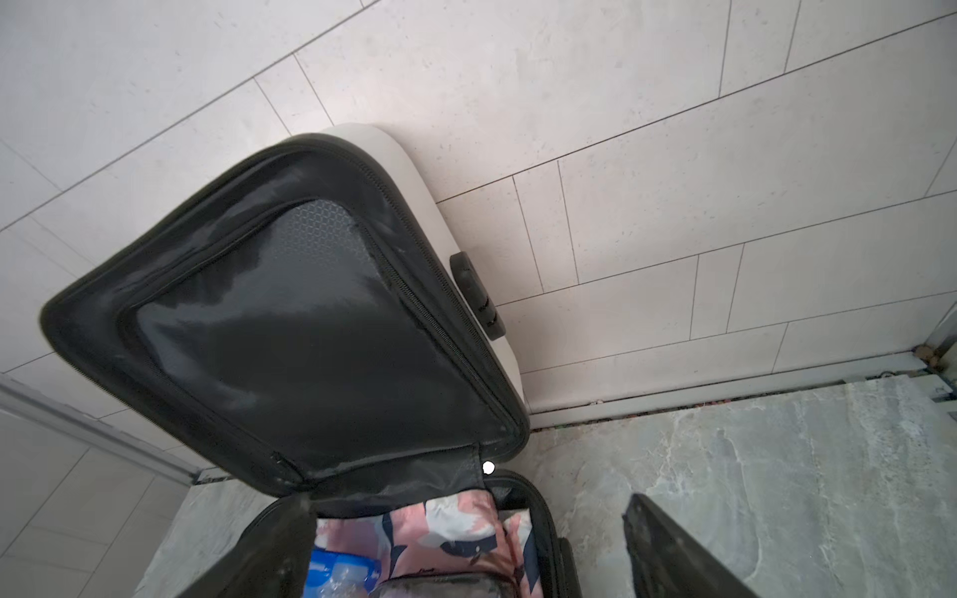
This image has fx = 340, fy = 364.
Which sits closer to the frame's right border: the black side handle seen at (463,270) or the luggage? the black side handle
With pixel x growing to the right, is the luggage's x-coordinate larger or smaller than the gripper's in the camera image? smaller
